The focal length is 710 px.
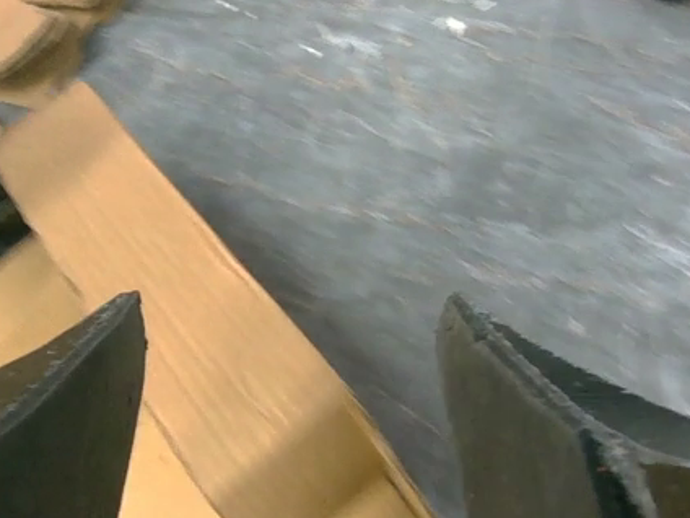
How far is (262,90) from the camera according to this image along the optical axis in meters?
0.362

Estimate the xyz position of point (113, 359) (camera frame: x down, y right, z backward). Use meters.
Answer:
(0.017, -0.040, -0.119)

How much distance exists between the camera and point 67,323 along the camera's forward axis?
0.344 meters

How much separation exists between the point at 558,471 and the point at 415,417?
0.220 m

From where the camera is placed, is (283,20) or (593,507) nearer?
(593,507)

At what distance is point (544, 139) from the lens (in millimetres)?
324

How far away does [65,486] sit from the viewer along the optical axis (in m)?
0.097

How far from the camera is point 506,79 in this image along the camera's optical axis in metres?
0.336

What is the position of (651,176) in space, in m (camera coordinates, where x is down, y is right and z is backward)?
(-0.036, 0.131, -0.310)

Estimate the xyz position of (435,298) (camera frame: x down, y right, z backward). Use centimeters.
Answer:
(1.7, 3.9, -31.3)

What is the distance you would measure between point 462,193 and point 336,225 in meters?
0.060

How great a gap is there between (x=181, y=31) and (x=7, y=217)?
0.519 ft

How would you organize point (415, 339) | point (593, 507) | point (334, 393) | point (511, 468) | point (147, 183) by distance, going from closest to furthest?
point (593, 507) → point (511, 468) → point (334, 393) → point (147, 183) → point (415, 339)

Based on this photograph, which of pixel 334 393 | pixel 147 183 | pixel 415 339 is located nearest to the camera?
pixel 334 393

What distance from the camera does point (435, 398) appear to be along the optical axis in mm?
301

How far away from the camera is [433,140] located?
0.335 meters

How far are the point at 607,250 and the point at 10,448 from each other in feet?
0.891

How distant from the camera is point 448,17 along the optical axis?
352 mm

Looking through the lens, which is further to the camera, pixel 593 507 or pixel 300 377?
pixel 300 377

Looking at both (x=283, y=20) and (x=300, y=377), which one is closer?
(x=300, y=377)

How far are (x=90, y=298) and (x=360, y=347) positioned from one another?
0.414 feet

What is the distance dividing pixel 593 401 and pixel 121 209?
193 millimetres

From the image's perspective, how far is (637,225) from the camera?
30.5cm
